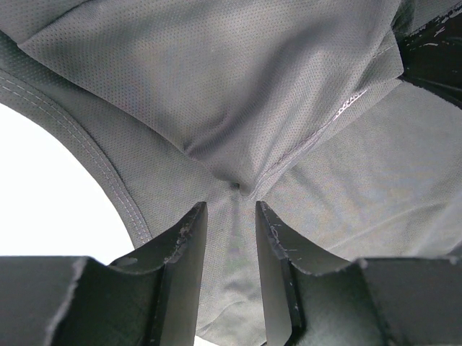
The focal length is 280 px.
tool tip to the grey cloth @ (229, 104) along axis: 42 millimeters
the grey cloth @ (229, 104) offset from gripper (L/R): 1 millimeter to the right
